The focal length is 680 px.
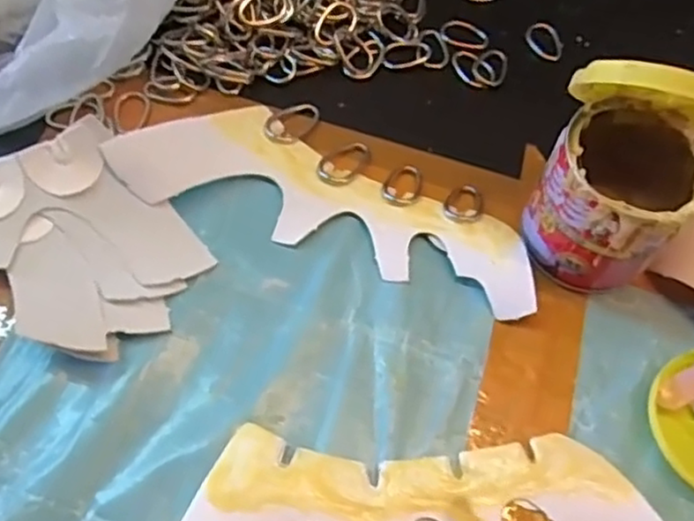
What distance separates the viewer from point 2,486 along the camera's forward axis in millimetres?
280

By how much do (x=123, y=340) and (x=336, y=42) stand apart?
20.5cm

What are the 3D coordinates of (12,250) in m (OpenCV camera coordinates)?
(-0.158, -0.005, 0.319)

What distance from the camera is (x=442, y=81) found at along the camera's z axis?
0.393 metres

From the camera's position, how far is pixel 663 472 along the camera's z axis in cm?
29.5

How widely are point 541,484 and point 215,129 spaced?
0.758 feet

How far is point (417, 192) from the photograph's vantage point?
0.352 meters

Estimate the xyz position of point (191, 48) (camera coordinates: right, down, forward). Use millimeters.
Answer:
(-87, -119, 380)

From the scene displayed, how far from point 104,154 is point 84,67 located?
0.167 ft

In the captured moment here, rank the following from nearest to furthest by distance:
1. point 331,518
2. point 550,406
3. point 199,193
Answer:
point 331,518, point 550,406, point 199,193

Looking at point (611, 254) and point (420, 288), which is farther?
point (420, 288)

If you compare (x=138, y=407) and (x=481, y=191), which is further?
(x=481, y=191)

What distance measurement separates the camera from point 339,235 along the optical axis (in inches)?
13.43

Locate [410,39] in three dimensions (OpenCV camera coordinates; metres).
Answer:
(0.037, -0.130, 0.401)

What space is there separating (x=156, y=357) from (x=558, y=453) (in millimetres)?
182

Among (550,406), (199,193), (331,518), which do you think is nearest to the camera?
(331,518)

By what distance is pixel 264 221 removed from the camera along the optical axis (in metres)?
0.343

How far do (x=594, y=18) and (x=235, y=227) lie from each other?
0.851 ft

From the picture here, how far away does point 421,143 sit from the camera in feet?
1.233

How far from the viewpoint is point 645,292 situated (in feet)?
1.103

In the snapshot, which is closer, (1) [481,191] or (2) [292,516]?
(2) [292,516]

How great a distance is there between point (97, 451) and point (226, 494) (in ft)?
0.193

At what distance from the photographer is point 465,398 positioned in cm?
30.7
